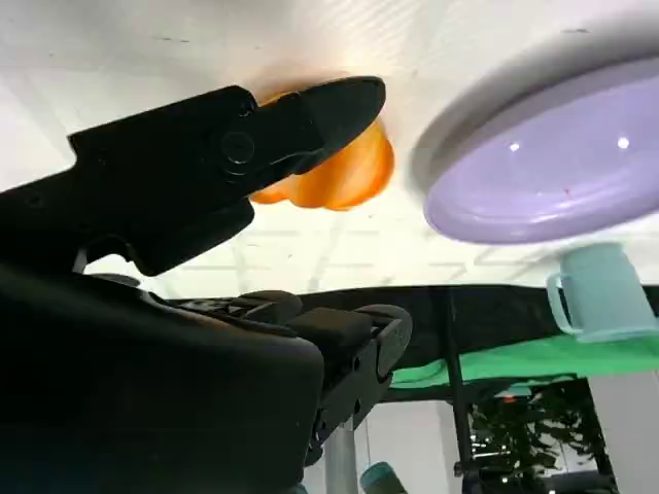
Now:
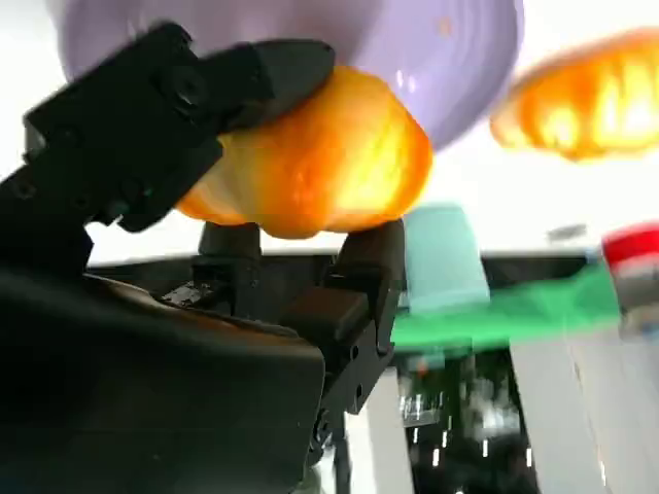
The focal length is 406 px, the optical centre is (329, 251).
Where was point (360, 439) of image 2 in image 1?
[434, 477]
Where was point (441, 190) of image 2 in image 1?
[605, 234]
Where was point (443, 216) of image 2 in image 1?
[603, 256]
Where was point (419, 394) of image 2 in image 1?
[482, 434]
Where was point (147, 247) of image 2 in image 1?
[327, 283]
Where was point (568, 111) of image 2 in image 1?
out of view
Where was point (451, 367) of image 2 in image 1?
[517, 406]
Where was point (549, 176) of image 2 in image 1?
out of view
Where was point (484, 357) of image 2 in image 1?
[553, 396]
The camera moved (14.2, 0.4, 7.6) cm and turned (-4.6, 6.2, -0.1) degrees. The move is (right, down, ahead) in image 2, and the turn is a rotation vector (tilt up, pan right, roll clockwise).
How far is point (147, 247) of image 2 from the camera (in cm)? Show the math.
Same point in image 1: (327, 283)
Lens distortion: small
With the camera's turn undone = (327, 283) rotated by (4.6, -6.2, 0.1) degrees = (283, 250)
Parallax in x = 283 - 147 = 136 px
Pixels from centre = 283 - 329 = -46 px
Depth = (focal length × move right - pixels from centre × move ahead) / parallax = (406 × 14.2 - (-46) × 7.6) / 136 = (5765.2 - (-349.6)) / 136 = 6114.8 / 136 = 45.0 cm
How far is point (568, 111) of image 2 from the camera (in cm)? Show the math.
Same point in image 1: out of view, so can't triangulate
Depth by eye ≈ 22.1 cm
